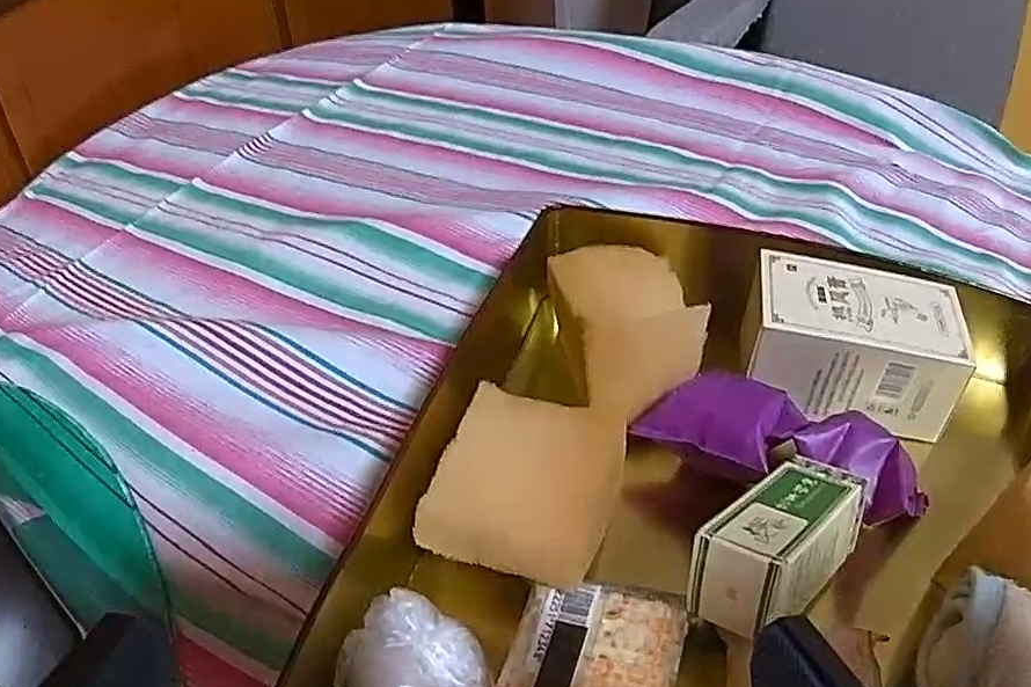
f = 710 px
Q: The sponge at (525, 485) doesn't move. Which direction in the frame, up or down, does the beige box at (878, 344) have to travel to reach it?
a: down b: up
A: a
Q: State whether the sponge lies to the right or left of the beige box at (878, 344) as seen in the image.
a: right b: left
A: b
Q: The gripper's maximum opening is 20mm. Is the sponge too wide to go between the fingers?
a: Yes b: No
A: a
